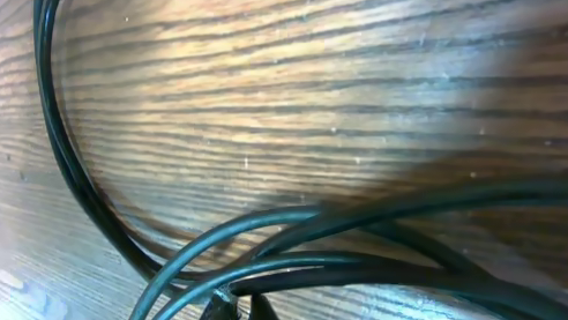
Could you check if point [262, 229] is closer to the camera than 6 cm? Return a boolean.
false
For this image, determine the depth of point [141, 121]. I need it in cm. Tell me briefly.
It's 13.3 cm away.
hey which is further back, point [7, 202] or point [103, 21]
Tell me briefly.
Looks like point [7, 202].
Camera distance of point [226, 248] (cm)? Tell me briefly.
Close to 12.6 cm.
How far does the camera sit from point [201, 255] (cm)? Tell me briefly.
13.3 cm.
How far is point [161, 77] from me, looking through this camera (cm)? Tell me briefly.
Estimated at 12.2 cm.
